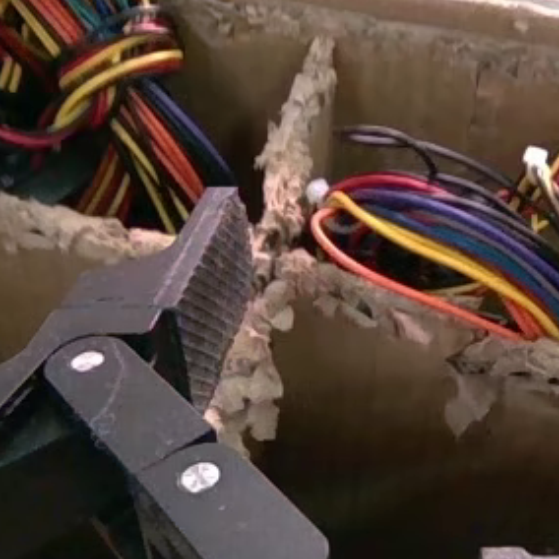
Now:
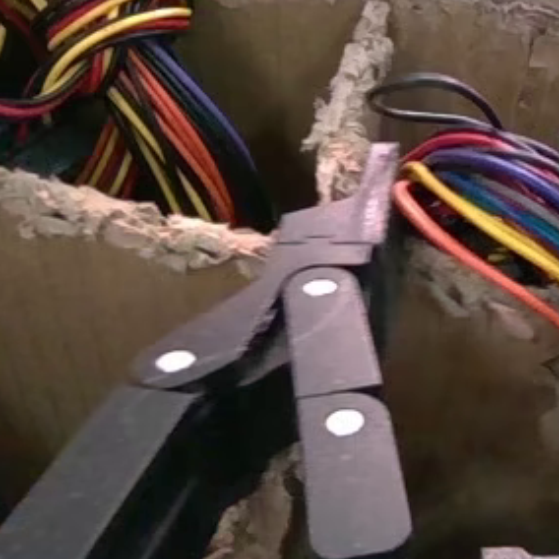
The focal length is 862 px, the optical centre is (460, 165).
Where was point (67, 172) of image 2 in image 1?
[73, 191]
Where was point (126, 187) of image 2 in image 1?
[125, 203]
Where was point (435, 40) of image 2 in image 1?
[395, 74]
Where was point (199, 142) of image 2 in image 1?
[187, 164]
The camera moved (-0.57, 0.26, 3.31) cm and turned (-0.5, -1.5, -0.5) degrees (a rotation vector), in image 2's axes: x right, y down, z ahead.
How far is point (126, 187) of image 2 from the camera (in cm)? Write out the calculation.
Match in image 1: (125, 203)
Lens distortion: small
Corrected for the turn = (125, 203) rotated by (0.5, 1.5, 0.5) degrees = (151, 192)
Disparity in x = 151 - 126 = 25 px
Pixels from centre = 151 - 460 = -309 px
Depth = (focal length * move right - pixels from centre * move ahead) / disparity = (862 * (-0.57) - (-309) * 3.31) / 25 = (-491.34 - (-1022.79)) / 25 = 531.45 / 25 = 21.3 cm
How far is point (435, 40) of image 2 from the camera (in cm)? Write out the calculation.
Match in image 1: (395, 74)
Lens distortion: small
Corrected for the turn = (395, 74) rotated by (0.5, 1.5, 0.5) degrees = (418, 66)
Disparity in y = 66 - 40 = 26 px
Pixels from centre = 66 - 165 = -99 px
Depth = (focal length * move down - pixels from centre * move ahead) / disparity = (862 * 0.26 - (-99) * 3.31) / 26 = (224.12 - (-327.69)) / 26 = 551.81 / 26 = 21.2 cm
